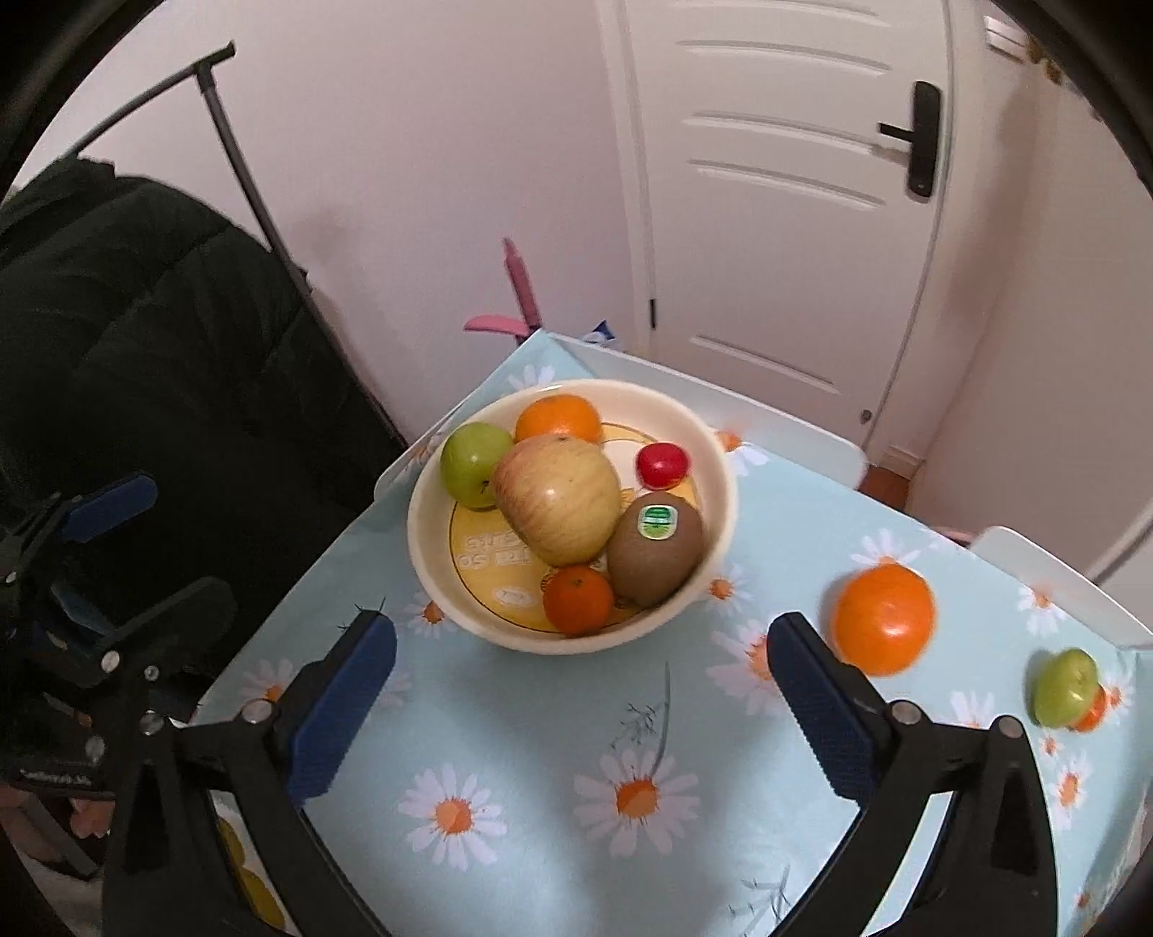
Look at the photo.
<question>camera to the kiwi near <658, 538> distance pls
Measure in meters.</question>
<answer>0.221 m.</answer>
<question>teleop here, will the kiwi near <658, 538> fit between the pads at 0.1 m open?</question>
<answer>Yes.</answer>
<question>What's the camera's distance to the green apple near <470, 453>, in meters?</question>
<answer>0.264 m.</answer>
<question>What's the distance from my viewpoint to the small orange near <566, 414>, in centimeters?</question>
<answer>27.9 cm.</answer>
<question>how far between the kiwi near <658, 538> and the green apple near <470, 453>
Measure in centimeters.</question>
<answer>12.3 cm.</answer>
